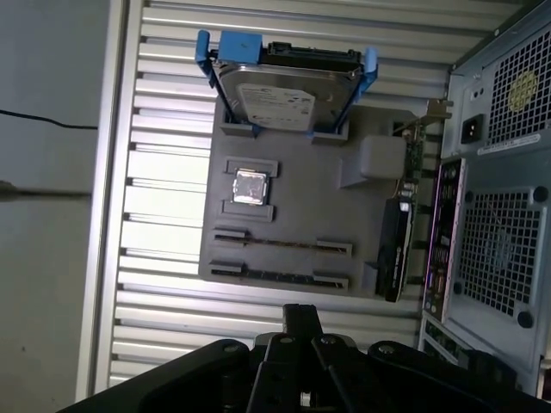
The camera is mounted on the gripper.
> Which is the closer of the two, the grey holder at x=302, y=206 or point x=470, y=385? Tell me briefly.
Should be point x=470, y=385.
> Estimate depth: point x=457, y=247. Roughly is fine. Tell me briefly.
About 31 centimeters.
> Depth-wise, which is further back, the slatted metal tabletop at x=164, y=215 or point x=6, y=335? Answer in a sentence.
Point x=6, y=335 is deeper.
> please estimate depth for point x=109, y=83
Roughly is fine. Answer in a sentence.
I'd say 37 centimeters.
